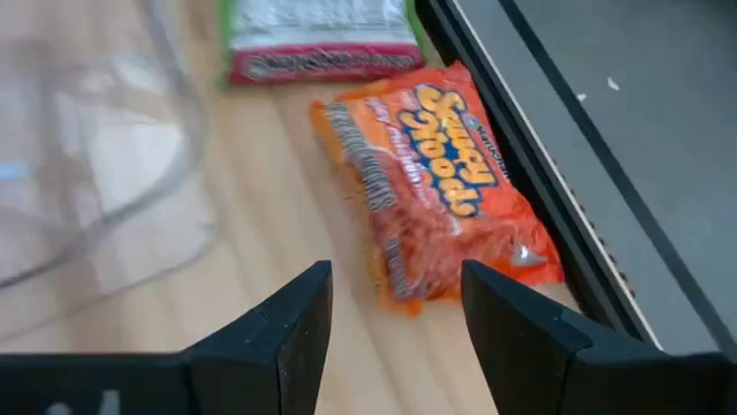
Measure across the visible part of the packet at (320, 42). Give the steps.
Physical span ≈ 12.5 cm
Endpoints: (221, 42), (416, 42)
Span in the image = 416 - 221 = 195 px
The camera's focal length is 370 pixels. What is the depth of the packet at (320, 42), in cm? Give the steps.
Distance = focal length × physical span / span in the image = 370 × 12.5 / 195 = 23.7 cm
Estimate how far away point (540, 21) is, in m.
1.548
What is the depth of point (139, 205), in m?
0.213
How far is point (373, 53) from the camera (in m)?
0.239
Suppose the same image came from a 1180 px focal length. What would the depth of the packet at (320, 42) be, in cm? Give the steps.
Distance = focal length × physical span / span in the image = 1180 × 12.5 / 195 = 75.6 cm
